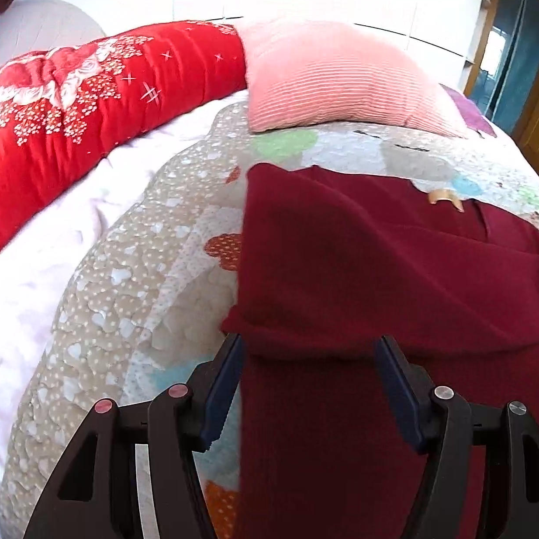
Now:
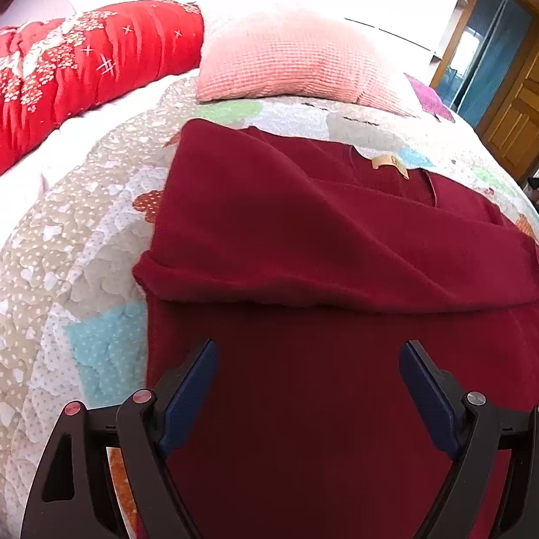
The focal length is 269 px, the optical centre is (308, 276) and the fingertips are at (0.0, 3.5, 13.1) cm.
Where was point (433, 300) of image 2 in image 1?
[489, 341]
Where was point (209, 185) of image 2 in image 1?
[288, 238]
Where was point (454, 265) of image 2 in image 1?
[506, 303]
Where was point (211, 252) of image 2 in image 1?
[297, 308]
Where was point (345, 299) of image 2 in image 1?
[417, 348]
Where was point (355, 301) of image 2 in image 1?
[425, 349]
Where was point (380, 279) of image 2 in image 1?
[446, 326]
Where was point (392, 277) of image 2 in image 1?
[455, 323]
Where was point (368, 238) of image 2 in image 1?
[431, 284]
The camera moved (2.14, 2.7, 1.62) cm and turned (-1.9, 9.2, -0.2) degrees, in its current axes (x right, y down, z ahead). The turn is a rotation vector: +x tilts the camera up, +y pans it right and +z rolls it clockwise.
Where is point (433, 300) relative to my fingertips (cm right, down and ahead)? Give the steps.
Same point in image 1: (489, 341)
Lens distortion: too large to triangulate
Depth by eye ≈ 16.6 cm
Right of the camera ≈ 8.4 cm
Down from the camera ≈ 1.6 cm
From the fingertips = (right, down, depth) − fingertips = (8.4, 1.6, 16.6) − (0.0, 3.5, 13.1) = (8.4, -1.9, 3.5) cm
Between the fingers? no
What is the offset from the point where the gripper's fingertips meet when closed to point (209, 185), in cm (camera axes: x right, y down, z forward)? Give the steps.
Same point in image 1: (288, 238)
Lens distortion: too large to triangulate
Depth by eye ≈ 15.9 cm
Right of the camera ≈ -6.4 cm
Down from the camera ≈ -5.9 cm
From the fingertips = (right, down, depth) − fingertips = (-6.4, -5.9, 15.9) − (0.0, 3.5, 13.1) = (-6.4, -9.4, 2.8) cm
Between the fingers? no
